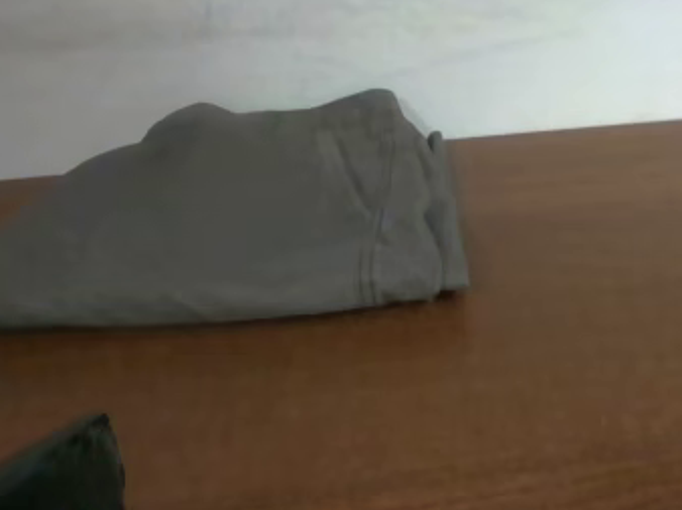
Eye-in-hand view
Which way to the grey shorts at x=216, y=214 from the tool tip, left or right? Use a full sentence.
Relative to the gripper, the grey shorts at x=216, y=214 is on the left.
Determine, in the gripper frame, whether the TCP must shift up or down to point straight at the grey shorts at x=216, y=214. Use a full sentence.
To aim directly at the grey shorts at x=216, y=214, the end effector must shift, in its own frame, down.
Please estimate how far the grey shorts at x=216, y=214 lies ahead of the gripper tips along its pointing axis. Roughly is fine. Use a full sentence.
In the pointing direction, the distance still to close between the jaws and the grey shorts at x=216, y=214 is 34 cm.
